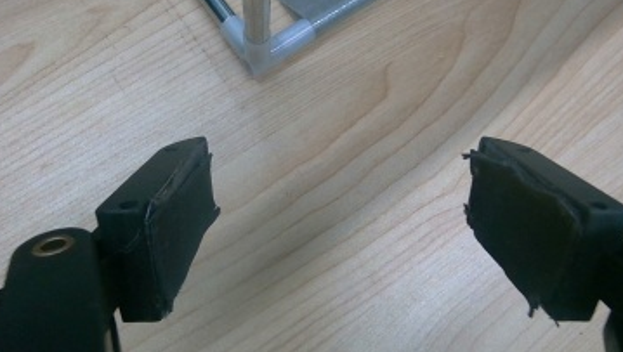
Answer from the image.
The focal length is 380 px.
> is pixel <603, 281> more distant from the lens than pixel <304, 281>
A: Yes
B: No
B
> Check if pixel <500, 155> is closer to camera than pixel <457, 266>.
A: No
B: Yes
B
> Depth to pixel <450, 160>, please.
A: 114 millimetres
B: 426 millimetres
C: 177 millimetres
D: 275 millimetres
C
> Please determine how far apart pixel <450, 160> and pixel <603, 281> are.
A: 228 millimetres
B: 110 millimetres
B
